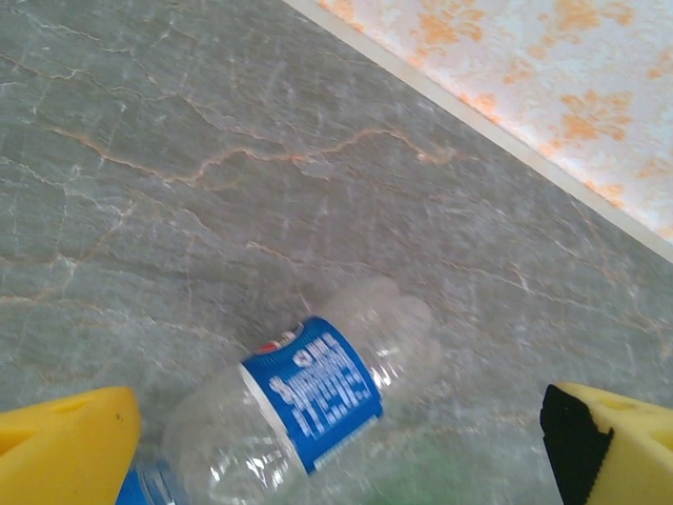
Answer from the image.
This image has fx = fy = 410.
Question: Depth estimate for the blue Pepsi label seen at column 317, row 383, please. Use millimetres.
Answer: ~168 mm

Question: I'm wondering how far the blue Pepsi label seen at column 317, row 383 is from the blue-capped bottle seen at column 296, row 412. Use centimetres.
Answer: ~1.4 cm

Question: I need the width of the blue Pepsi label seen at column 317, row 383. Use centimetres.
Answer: ~4.0 cm

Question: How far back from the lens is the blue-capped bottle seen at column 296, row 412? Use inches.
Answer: ~6.4 in

